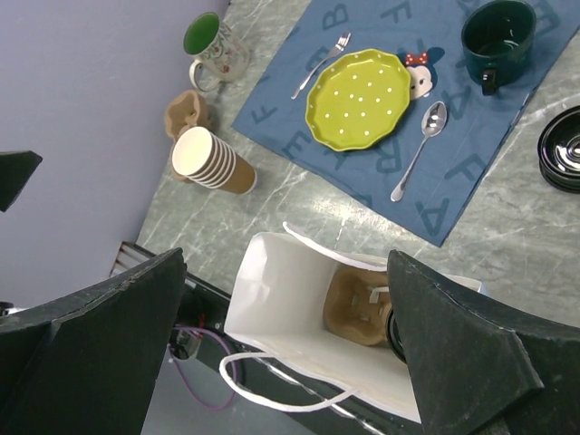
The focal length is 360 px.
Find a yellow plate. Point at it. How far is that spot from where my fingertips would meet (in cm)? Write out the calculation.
Where the fingertips would meet: pixel (284, 260), depth ~ 14.9 cm
Yellow plate: pixel (357, 101), depth ~ 64.2 cm
Ahead = object depth - fingertip depth = 64.2 - 14.9 = 49.3 cm
Right of the fingertips ~ 11.5 cm
Down from the fingertips ~ -22.4 cm
Total distance = sqrt(ahead**2 + right**2 + down**2) = sqrt(49.3**2 + 11.5**2 + (-22.4)**2) = 55.4 cm
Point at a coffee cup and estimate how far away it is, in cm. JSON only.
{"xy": [498, 31], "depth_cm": 51.1}
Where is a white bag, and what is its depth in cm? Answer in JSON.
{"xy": [286, 271], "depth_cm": 40.7}
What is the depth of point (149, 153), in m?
0.873
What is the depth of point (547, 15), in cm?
52.3
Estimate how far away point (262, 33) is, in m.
0.822
